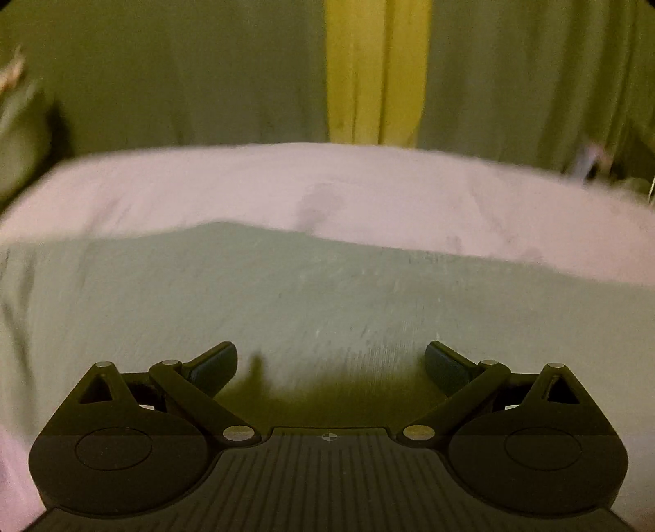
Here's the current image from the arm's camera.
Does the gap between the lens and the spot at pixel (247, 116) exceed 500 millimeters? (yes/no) Yes
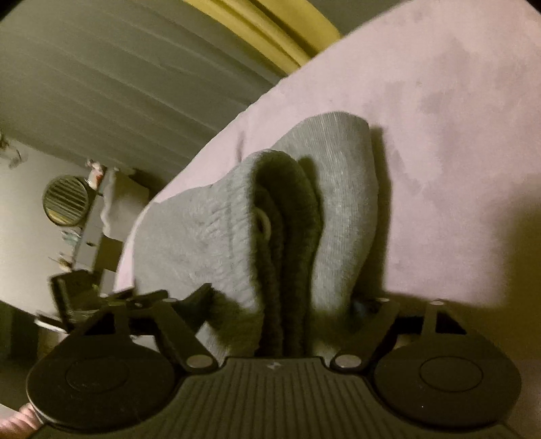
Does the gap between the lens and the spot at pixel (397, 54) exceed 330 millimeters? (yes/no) No
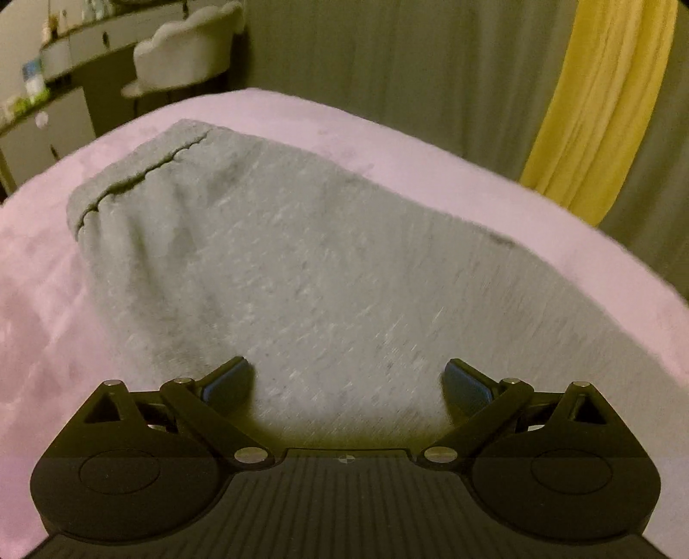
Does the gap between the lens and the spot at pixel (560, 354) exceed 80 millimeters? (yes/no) Yes
